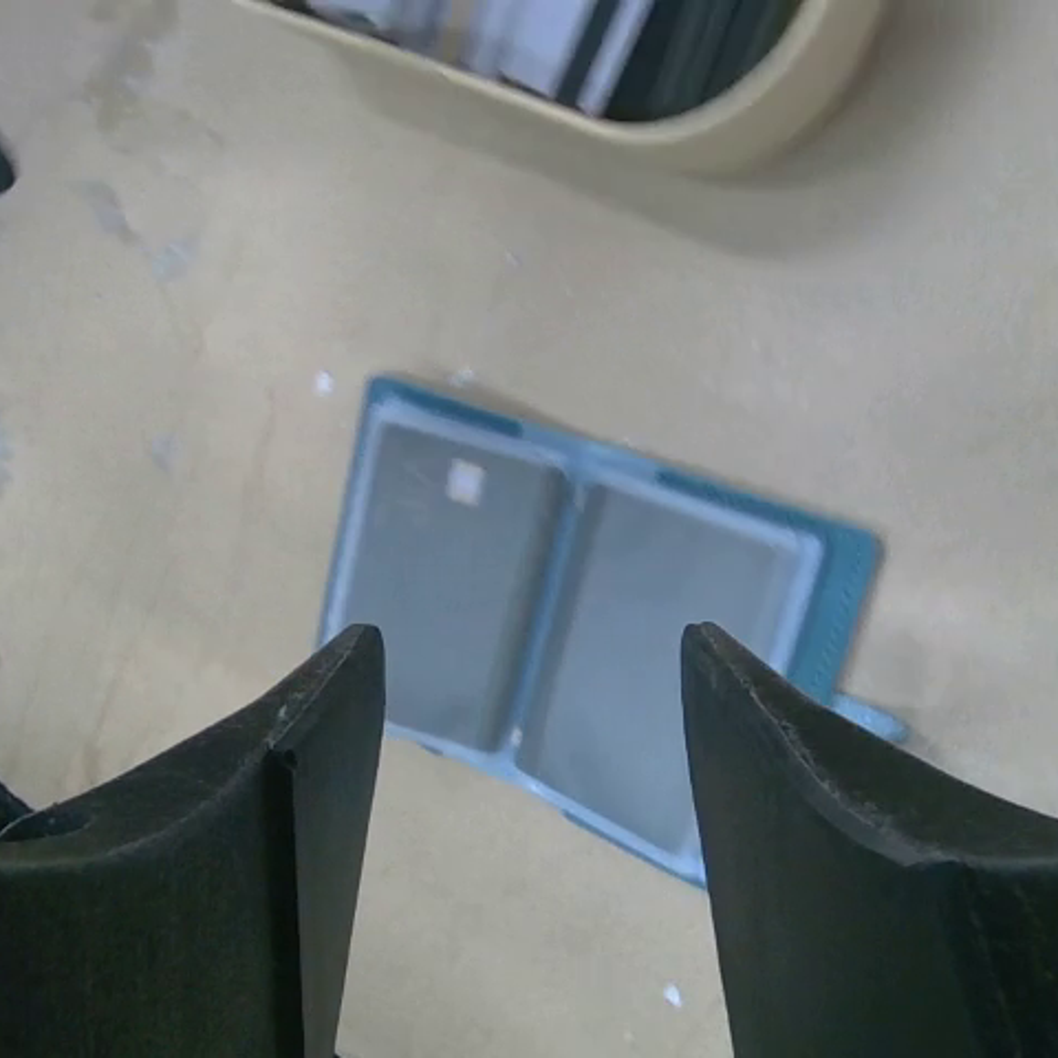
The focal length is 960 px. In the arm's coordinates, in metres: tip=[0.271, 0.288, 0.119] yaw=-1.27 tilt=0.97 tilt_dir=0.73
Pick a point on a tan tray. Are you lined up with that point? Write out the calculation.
Tan tray: pixel (746, 126)
Spot straight below the gripper: (747, 590)
Offset right in the image: about 0.009 m
Offset up in the image: about 0.101 m
Image right, in the arm's axes = (cos(yaw), sin(yaw)) = (cos(-1.27), sin(-1.27)) = (0.296, -0.955)
Image up, in the arm's axes = (-sin(yaw), cos(yaw)) = (0.955, 0.296)
Move = offset right * image right + offset up * image up = 0.009 * (0.296, -0.955) + 0.101 * (0.955, 0.296) = (0.099, 0.021) m
Goal = tip + move = (0.271, 0.288) + (0.099, 0.021) = (0.370, 0.309) m
Distance to move = sqrt(0.099^2 + 0.021^2) = 0.101 m
Lined up (within 0.02 m)? 0.101 >= 0.02, so no
